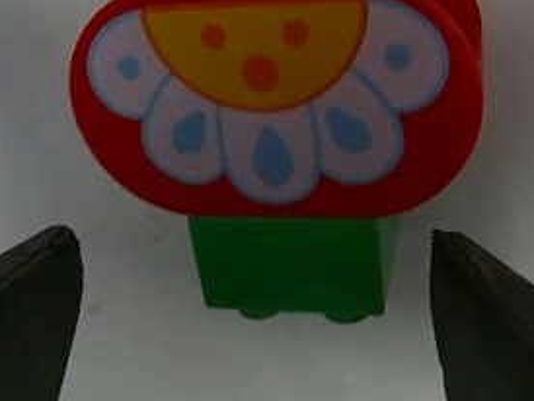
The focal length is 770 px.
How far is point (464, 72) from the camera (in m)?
0.105
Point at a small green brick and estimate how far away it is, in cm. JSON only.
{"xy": [262, 265], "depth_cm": 12.8}
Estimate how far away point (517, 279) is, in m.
0.113
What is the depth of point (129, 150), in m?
0.122
